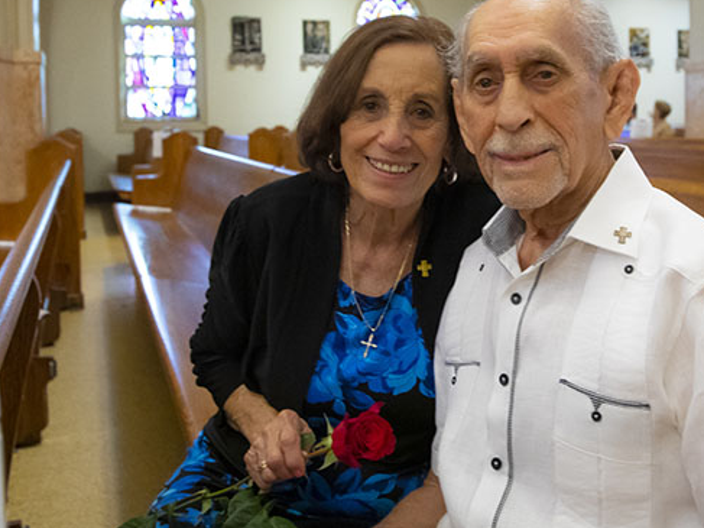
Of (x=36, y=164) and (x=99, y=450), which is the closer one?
(x=99, y=450)

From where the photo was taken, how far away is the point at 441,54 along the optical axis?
1532mm

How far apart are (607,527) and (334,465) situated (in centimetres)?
64

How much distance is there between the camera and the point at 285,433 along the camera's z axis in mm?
1425

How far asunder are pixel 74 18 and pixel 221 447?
479 inches

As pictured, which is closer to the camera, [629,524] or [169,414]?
[629,524]

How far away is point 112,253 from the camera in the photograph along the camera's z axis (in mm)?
7750

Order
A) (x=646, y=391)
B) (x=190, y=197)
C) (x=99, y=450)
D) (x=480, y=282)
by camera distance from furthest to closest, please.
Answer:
(x=190, y=197), (x=99, y=450), (x=480, y=282), (x=646, y=391)

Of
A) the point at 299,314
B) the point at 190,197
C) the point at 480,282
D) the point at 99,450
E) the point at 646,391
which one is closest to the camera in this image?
the point at 646,391

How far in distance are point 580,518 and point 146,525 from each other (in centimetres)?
74

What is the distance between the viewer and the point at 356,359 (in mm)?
1552

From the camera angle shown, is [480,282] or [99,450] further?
[99,450]

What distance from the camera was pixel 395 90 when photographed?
154 cm

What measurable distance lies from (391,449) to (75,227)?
4.25 metres

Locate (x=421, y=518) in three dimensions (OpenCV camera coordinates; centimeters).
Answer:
(12, 43, 144)

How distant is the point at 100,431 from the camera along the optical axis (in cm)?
336

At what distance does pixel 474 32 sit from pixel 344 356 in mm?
642

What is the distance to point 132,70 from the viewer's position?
1308 cm

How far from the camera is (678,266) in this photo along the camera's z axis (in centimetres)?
101

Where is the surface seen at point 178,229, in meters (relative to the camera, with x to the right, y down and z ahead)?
(-1.04, -0.21, 5.19)

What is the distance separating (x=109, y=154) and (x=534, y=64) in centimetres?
1246

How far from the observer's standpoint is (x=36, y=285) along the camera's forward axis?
2.82 metres

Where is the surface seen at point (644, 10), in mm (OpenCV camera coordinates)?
(5349, -4633, 15078)
